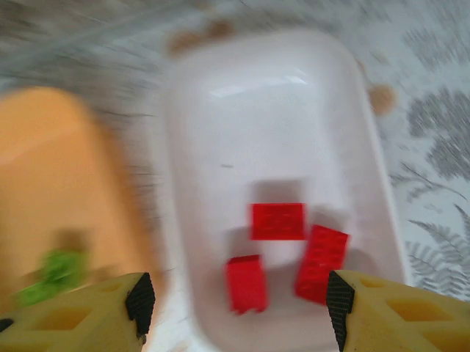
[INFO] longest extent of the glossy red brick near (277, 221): 4.5 cm
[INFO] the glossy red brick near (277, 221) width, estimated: 3.2 cm
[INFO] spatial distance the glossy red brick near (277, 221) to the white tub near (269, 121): 10.0 cm
